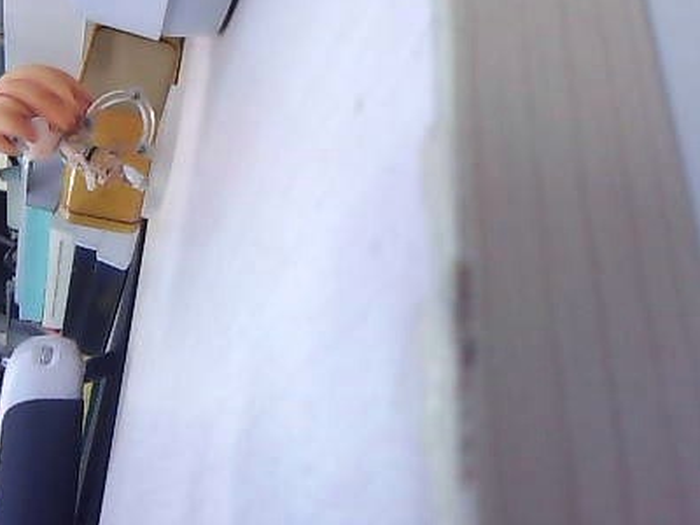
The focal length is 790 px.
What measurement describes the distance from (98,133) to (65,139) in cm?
2.5

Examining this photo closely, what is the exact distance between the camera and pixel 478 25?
7.0 cm

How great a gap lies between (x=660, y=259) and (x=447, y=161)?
0.75 inches

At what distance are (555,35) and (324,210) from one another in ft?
0.117

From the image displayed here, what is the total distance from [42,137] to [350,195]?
373 millimetres

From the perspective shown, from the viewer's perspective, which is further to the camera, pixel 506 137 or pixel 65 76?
pixel 65 76

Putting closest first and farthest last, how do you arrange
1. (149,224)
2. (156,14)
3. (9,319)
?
(156,14) → (149,224) → (9,319)

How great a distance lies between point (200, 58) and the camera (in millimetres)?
363

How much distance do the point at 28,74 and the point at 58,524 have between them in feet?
0.763

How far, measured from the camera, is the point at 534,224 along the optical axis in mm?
61

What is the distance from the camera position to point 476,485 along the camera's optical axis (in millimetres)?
51

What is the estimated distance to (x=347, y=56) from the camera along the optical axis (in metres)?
0.100

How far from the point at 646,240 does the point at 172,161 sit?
37.1cm

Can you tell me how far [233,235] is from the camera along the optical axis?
0.163 metres

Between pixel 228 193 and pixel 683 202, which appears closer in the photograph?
pixel 683 202

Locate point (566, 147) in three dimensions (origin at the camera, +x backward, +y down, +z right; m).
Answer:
(-0.066, -0.010, 0.018)

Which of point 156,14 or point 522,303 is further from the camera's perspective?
point 156,14

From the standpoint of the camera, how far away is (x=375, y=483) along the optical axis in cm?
6.4

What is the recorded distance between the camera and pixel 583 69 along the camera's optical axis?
0.233ft

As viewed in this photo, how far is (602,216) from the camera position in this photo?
64 mm

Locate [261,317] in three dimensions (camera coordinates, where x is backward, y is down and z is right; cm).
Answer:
(-12.0, 0.8, -1.3)

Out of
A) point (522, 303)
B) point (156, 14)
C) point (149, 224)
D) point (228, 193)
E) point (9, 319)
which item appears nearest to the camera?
point (522, 303)

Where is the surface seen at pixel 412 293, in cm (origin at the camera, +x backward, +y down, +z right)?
(-6.4, 0.2, 0.5)
